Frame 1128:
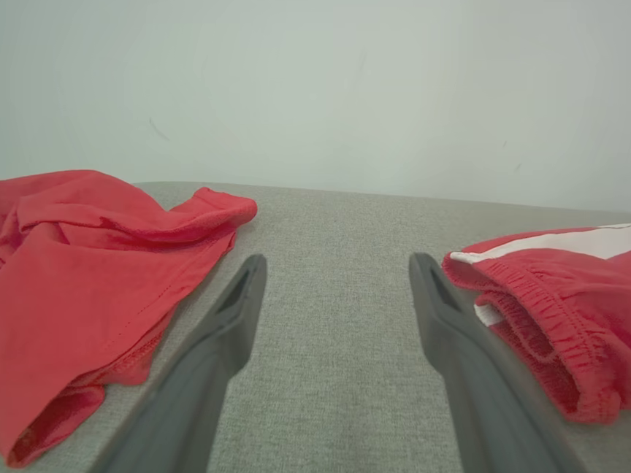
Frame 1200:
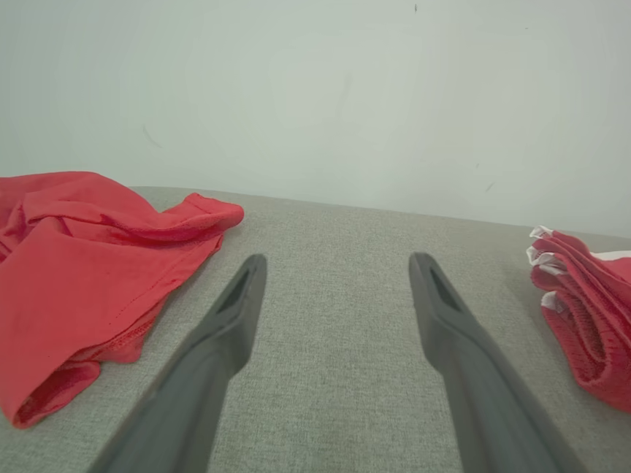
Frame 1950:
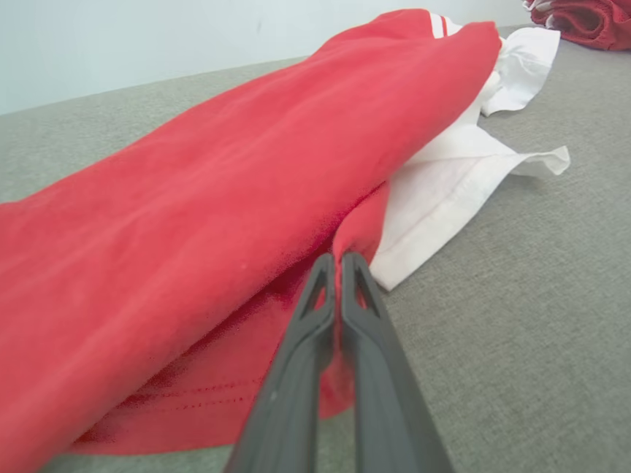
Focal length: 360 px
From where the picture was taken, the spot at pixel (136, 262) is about 13.8 centimetres away.
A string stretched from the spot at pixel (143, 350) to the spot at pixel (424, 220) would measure 12.7 centimetres.
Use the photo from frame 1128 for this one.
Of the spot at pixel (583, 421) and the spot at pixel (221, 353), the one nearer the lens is the spot at pixel (221, 353).
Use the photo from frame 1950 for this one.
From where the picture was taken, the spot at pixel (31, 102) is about 46.0 centimetres away.
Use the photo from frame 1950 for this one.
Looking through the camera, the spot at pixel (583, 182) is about 19.7 centimetres away.
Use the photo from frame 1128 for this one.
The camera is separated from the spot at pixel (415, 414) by 18.0 centimetres.
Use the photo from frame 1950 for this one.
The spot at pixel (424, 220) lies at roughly 16.4 centimetres from the camera.
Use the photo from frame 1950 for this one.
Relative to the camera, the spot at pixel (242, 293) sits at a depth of 12.7 centimetres.
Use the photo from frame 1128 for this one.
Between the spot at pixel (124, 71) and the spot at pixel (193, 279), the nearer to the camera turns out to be the spot at pixel (193, 279).
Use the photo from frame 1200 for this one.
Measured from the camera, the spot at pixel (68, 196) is 29.5 centimetres away.
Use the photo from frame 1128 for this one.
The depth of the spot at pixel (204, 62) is 53.6 centimetres.
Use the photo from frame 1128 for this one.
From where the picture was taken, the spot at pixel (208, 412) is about 7.1 centimetres away.
